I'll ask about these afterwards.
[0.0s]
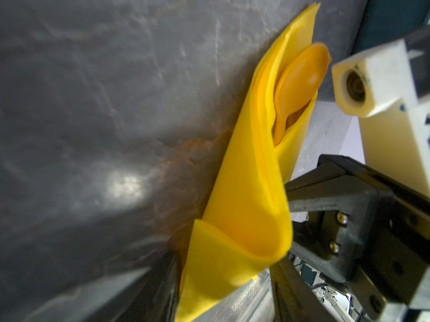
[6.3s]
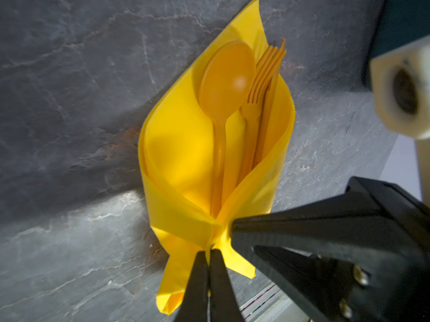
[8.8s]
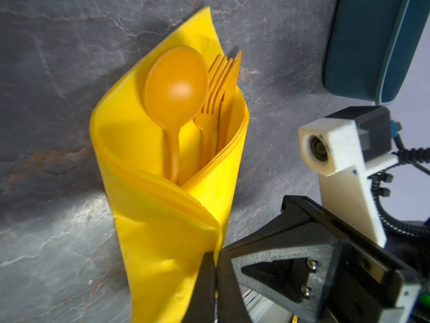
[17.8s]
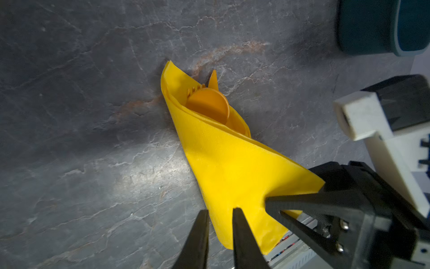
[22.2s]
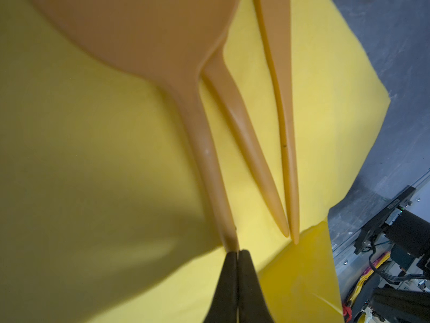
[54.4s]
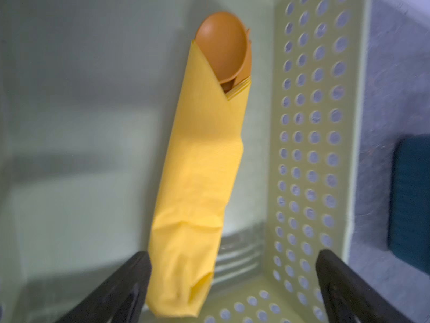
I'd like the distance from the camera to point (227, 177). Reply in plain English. Roughly 14.1 cm.
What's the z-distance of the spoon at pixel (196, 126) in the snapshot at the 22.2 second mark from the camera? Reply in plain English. Maybe 6.2 cm.
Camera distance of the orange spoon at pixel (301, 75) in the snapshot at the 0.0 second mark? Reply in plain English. Maybe 11.2 cm.
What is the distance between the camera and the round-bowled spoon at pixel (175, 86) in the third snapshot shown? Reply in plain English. Close to 10.0 cm.
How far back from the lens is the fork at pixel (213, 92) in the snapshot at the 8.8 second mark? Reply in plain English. 12.2 cm.
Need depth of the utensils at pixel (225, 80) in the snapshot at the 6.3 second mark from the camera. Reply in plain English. Somewhere near 11.6 cm.
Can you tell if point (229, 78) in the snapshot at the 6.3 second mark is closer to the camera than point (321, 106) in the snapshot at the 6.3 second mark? Yes.
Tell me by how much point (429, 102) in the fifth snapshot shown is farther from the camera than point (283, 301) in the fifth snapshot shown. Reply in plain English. My estimate is 5.5 cm.
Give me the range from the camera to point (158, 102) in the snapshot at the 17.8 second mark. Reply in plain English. Approximately 13.8 cm.
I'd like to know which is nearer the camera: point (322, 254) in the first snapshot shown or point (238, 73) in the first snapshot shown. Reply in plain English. Closer: point (238, 73) in the first snapshot shown
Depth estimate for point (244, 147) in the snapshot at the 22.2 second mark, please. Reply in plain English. Close to 7.8 cm.
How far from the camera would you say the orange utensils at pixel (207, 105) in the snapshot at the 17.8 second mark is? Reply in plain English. It's about 14.1 cm away.
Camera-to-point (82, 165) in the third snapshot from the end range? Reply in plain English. Around 12.3 cm.
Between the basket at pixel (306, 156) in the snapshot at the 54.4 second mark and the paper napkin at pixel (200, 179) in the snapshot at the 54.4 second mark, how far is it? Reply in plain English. About 8.6 cm.
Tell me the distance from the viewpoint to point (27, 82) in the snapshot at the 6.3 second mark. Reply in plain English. Roughly 7.0 cm from the viewpoint.
